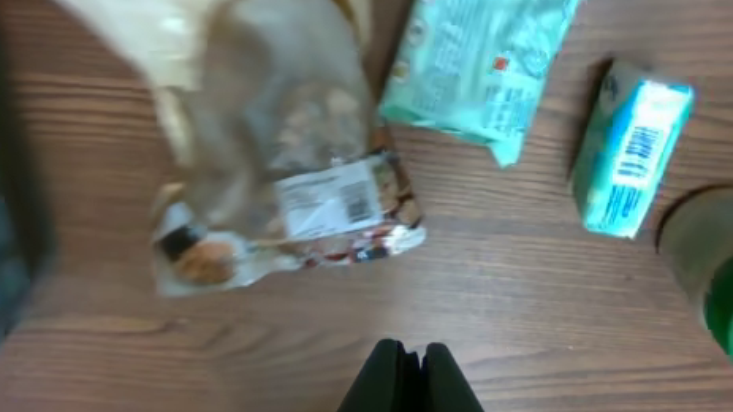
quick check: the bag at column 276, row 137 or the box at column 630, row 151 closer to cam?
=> The box.
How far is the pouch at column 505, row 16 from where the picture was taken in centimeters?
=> Around 22.2 cm.
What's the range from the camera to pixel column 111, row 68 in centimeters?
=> Around 28.4 cm.
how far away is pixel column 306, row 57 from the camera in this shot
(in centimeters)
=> Around 23.9 cm.
